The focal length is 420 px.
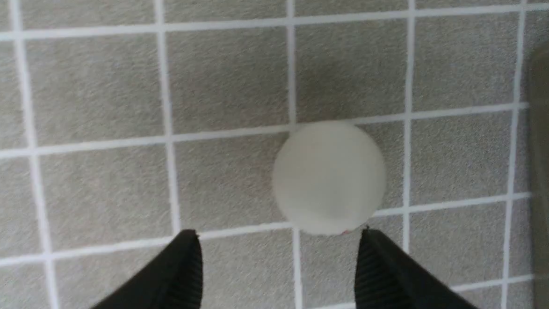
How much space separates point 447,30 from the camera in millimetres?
170

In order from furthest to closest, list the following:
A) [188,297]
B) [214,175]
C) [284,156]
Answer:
[214,175], [284,156], [188,297]

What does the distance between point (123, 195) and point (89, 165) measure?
0.016m

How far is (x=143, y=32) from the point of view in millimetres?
152

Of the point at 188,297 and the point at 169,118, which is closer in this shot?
the point at 188,297

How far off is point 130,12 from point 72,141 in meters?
0.051

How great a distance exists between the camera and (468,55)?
0.173m

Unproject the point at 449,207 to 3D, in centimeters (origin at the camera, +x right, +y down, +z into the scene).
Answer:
(7.5, 2.3, 18.3)

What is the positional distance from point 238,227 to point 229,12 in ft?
0.272

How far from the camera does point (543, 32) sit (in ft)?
0.578

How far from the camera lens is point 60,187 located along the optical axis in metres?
0.156

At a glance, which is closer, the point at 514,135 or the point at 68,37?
the point at 68,37

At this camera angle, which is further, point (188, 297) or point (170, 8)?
point (170, 8)

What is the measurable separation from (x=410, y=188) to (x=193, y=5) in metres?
0.113

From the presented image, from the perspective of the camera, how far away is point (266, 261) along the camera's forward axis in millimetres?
174

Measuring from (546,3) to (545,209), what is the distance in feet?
0.285

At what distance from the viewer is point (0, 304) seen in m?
0.160

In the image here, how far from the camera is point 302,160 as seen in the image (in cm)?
14.0

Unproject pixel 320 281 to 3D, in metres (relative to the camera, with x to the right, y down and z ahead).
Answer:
(0.019, 0.054, 0.179)

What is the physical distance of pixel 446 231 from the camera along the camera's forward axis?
7.27 inches

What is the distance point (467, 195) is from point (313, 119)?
3.01 inches

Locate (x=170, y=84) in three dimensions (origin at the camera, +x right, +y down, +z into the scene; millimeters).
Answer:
(-39, -26, 156)

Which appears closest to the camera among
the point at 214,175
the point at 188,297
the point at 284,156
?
the point at 188,297
